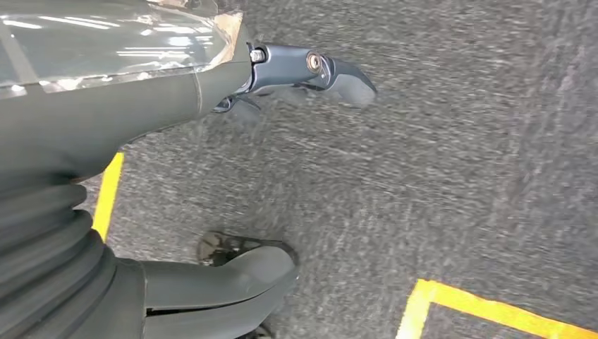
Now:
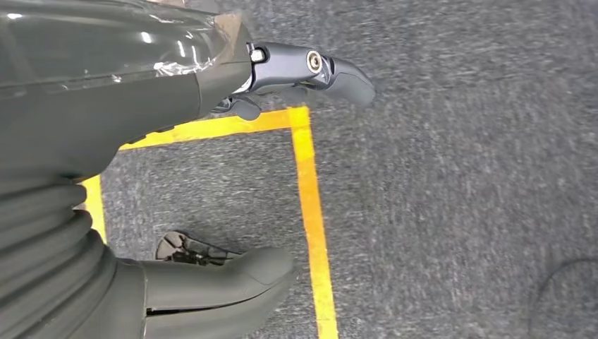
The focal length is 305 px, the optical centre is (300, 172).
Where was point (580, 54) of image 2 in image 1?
out of view
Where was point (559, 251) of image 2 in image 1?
out of view
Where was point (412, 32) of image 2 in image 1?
out of view
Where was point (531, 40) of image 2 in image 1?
out of view
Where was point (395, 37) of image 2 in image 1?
out of view
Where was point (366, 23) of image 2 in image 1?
out of view
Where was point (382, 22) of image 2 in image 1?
out of view
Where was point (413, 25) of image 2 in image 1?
out of view
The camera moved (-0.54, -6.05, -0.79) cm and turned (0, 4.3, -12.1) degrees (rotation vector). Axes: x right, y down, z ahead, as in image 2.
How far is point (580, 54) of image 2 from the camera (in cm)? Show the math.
Match in image 1: out of view, so can't triangulate
Depth ≈ 52.1 cm
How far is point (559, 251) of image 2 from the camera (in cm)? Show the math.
Match in image 1: out of view, so can't triangulate
Depth ≈ 51.7 cm
